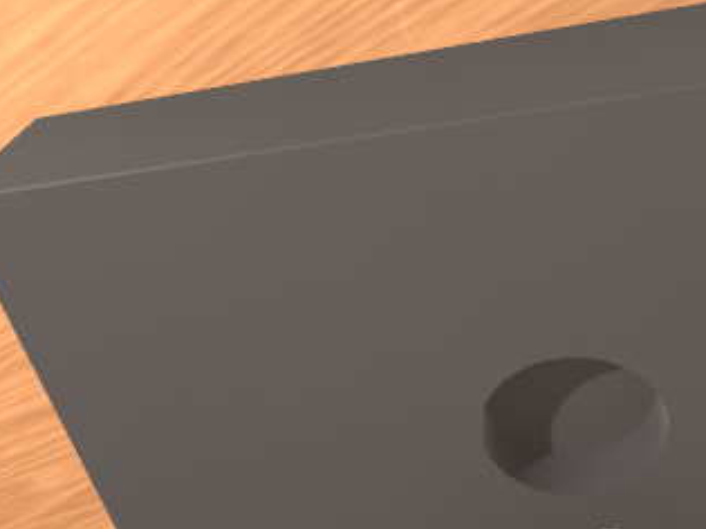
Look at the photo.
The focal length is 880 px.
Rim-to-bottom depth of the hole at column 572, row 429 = 1.3 cm
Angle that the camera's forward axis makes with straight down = 33 degrees
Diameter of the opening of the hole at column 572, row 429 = 3.7 cm
